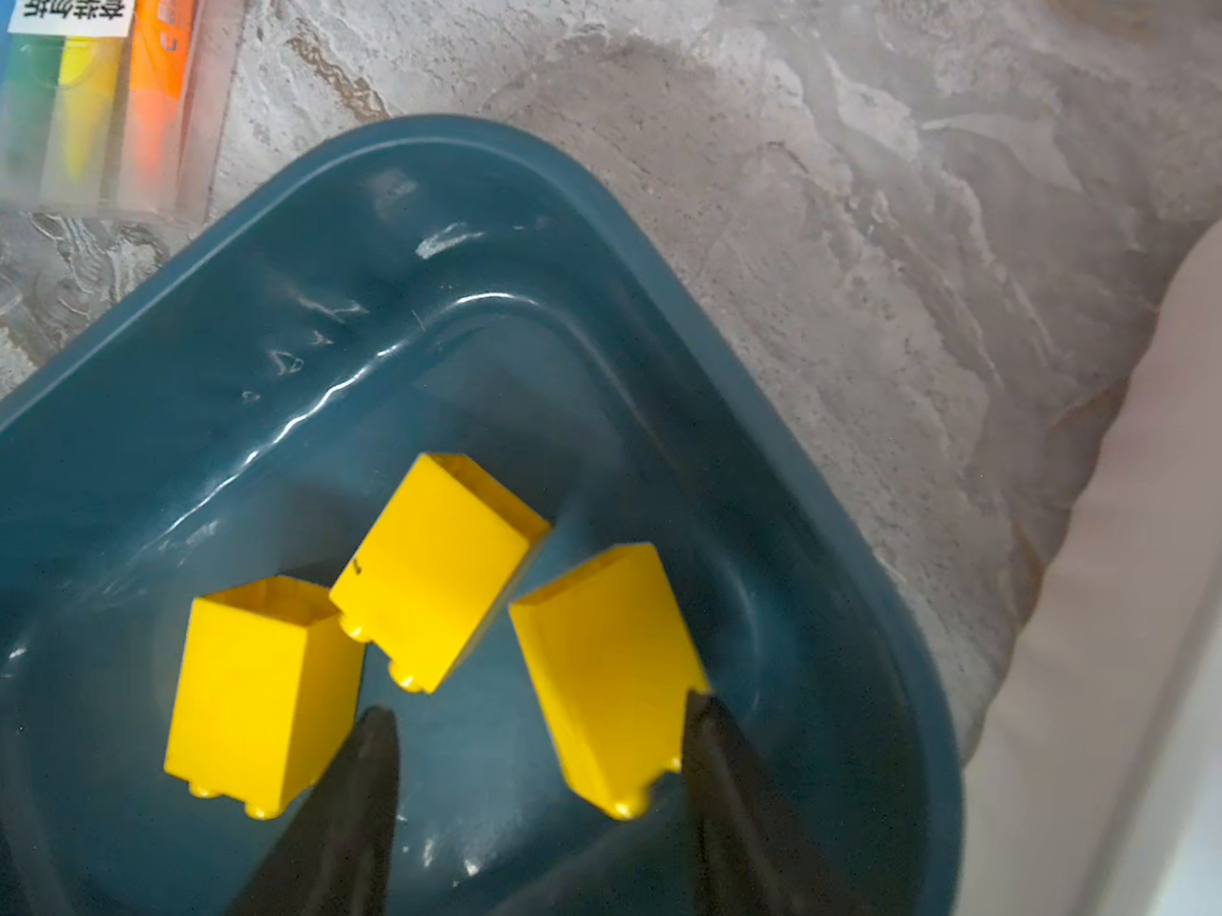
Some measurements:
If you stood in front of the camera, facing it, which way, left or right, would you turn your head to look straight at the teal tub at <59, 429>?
right

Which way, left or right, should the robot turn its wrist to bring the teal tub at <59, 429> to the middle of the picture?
left

